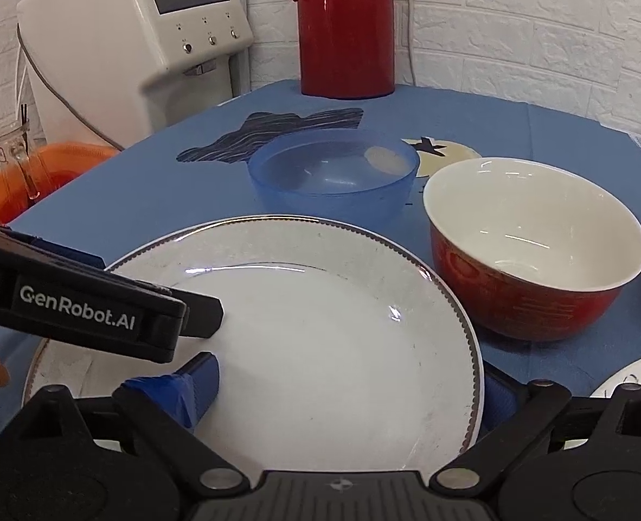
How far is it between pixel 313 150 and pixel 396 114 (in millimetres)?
224

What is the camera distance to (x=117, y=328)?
0.105m

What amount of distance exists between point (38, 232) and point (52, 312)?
26.1cm

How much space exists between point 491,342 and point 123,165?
0.380 meters

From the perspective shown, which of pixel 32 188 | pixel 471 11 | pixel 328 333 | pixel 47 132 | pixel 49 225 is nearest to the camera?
pixel 328 333

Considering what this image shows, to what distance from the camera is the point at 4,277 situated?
8.0 centimetres

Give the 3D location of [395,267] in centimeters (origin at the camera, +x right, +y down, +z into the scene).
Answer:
(3.0, 0.3, 16.1)

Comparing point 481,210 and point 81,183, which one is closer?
point 481,210

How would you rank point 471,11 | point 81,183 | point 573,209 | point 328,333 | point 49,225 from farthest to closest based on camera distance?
point 471,11, point 81,183, point 49,225, point 573,209, point 328,333

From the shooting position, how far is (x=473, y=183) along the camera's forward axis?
0.200 meters

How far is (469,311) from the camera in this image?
0.516ft

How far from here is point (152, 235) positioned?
10.44 inches

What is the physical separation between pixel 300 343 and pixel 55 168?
76.9cm

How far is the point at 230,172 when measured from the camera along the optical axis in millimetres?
339

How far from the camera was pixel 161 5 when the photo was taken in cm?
46.6

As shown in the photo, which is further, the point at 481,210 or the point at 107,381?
the point at 481,210

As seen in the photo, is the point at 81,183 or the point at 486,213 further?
the point at 81,183

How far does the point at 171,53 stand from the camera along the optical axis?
493 millimetres

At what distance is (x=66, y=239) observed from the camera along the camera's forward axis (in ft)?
0.890

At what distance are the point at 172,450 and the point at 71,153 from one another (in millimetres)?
797

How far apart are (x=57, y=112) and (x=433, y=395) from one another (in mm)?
841

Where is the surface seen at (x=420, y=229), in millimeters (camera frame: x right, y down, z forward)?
(63, -20, 251)

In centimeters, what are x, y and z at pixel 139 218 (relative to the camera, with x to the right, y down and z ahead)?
(-13.8, -3.1, 28.6)
